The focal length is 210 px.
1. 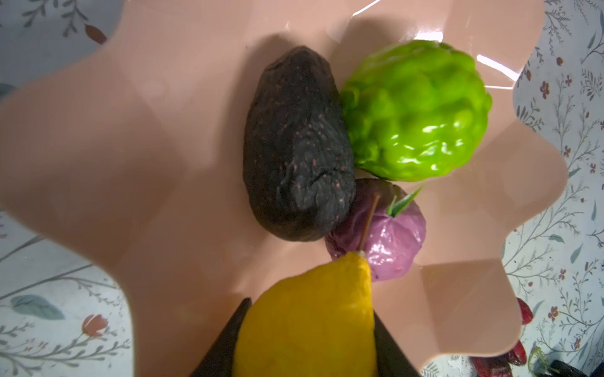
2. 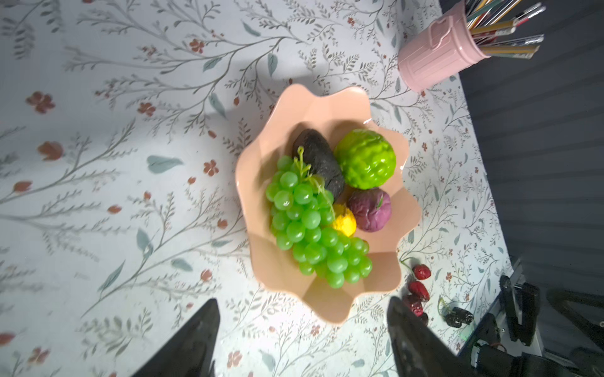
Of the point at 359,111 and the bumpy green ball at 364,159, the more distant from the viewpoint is the point at 359,111.
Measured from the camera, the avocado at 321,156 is twenty-four centimetres away.
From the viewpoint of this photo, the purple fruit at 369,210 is twenty-six centimetres away.
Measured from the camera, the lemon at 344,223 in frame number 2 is twenty-four centimetres away.
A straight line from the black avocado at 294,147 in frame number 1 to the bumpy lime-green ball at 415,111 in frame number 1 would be six centimetres long.
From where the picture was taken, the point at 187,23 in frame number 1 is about eight centimetres away.
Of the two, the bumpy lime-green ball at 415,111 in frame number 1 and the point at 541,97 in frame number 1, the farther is the point at 541,97 in frame number 1.
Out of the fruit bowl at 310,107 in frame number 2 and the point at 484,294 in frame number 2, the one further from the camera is the point at 484,294 in frame number 2.
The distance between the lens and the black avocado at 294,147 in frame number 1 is nine centimetres.
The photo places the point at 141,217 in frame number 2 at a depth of twenty-one centimetres.
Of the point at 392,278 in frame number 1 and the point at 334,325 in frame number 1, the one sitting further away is the point at 392,278 in frame number 1.
